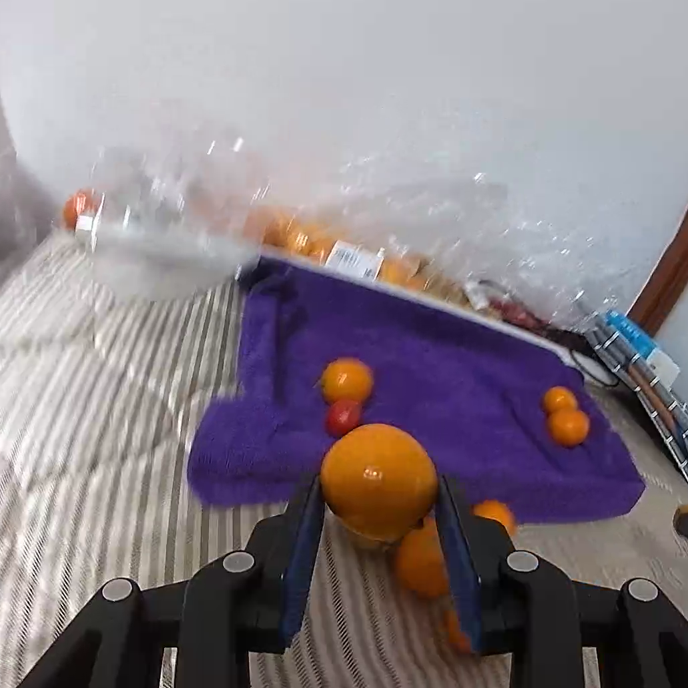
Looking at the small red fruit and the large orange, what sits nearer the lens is the large orange.
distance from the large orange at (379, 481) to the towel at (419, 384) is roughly 23.5 centimetres
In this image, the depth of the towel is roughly 33.5 centimetres.
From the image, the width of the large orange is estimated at 3.1 centimetres.
